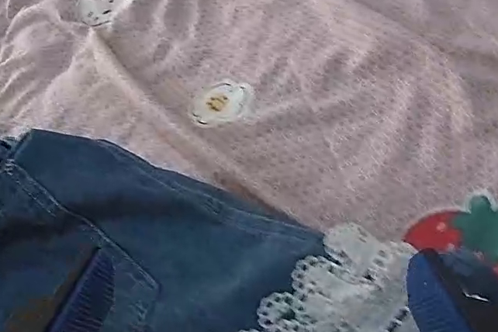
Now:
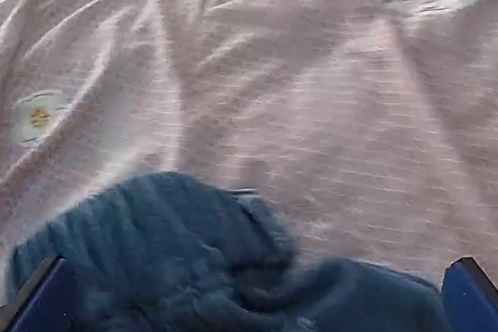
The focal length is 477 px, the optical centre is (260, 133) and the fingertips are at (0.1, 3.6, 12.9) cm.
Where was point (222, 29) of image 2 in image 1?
[4, 76]
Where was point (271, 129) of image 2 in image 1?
[33, 115]
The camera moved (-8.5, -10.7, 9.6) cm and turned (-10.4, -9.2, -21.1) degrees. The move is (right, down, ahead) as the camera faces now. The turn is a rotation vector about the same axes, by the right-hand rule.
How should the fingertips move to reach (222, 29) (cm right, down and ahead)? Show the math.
Match in image 1: (4, 76)
Lens distortion: too large to triangulate
Estimated depth: about 23.3 cm
Right of the camera = (x - centre x) * depth / focal length = (222 - 260) * 23.3 / 477 = -1.9 cm
Down from the camera = (y - centre y) * depth / focal length = (29 - 133) * 23.3 / 477 = -5.1 cm
Offset = (right, down, depth) - fingertips = (-1.9, -5.1, 23.3) - (0.1, 3.6, 12.9) = (-2.0, -8.7, 10.4) cm
Would closing now pinch that exact spot? no
